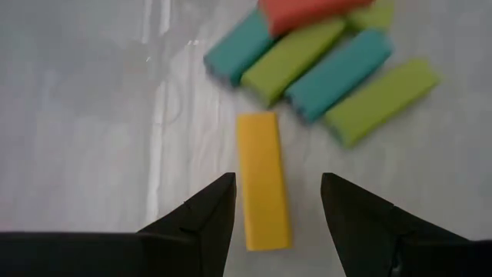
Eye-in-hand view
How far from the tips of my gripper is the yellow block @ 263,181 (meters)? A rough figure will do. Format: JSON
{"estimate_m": 0.02}
